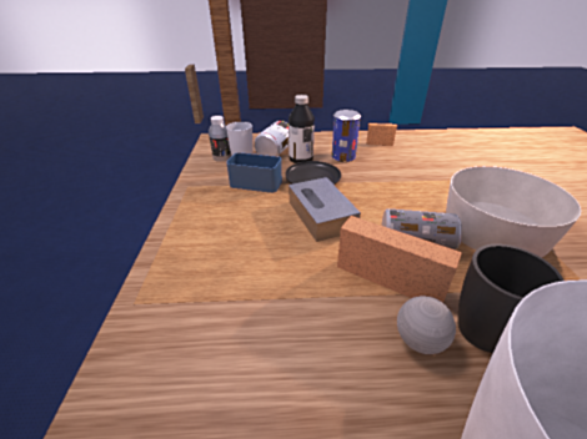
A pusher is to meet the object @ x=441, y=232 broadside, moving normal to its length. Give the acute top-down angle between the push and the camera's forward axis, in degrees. Approximately 9°.
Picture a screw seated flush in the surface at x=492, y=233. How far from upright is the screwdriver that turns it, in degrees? Approximately 83°.
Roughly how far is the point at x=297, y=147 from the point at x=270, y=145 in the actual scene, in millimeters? Approximately 73 mm.
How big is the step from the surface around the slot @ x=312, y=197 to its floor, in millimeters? Approximately 13 mm.
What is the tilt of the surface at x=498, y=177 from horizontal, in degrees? Approximately 85°.
